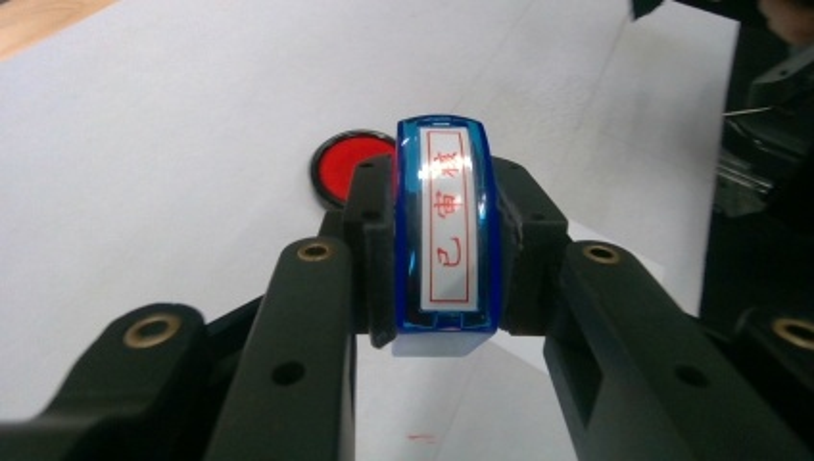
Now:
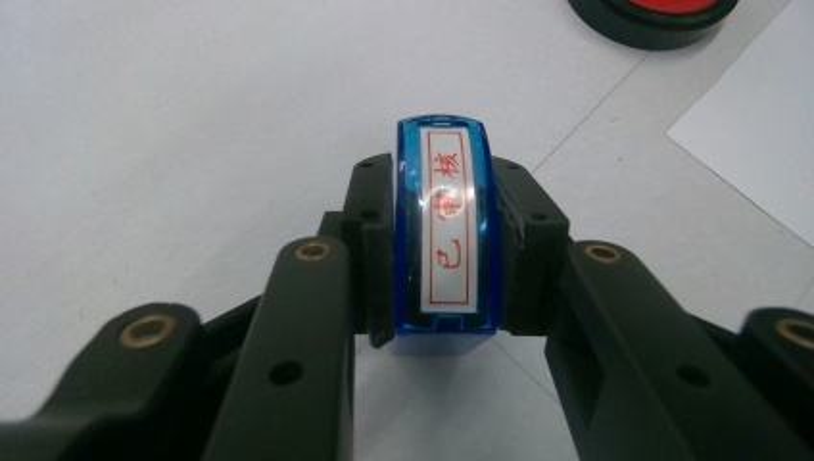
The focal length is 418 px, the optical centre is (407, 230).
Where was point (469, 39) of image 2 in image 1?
[248, 243]
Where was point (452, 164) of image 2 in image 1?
moved
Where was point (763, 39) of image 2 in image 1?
hidden
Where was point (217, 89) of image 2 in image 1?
[60, 321]
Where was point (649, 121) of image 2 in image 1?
hidden
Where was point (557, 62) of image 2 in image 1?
hidden
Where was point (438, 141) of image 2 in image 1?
moved
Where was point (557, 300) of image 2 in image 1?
on the gripper
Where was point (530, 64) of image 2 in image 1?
hidden
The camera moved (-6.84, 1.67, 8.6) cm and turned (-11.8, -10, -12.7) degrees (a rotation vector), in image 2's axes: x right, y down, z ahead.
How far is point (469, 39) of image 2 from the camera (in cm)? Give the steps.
Same point in image 1: (248, 243)
Lens distortion: small
Corrected for the turn = (248, 243) rotated by (11.8, 10, 12.7) degrees = (335, 131)
Shift in x = 335 − 469 = -134 px
Pixels from centre = 335 − 407 = -72 px
Depth = (focal length × move right − pixels from centre × move ahead) / shift = (418 × (-6.84) − (-72) × 8.6) / (-134) = (-2859.12 − (-619.2)) / (-134) = -2239.92 / (-134) = 16.7 cm
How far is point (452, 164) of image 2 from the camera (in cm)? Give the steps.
Same point in image 1: it moved, so can't triangulate
Depth by eye ≈ 9.9 cm
